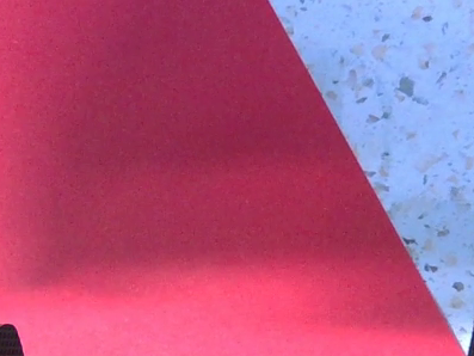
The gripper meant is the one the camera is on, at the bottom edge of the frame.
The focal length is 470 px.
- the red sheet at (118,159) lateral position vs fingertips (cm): 3.0 left
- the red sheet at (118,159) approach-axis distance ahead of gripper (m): 0.031
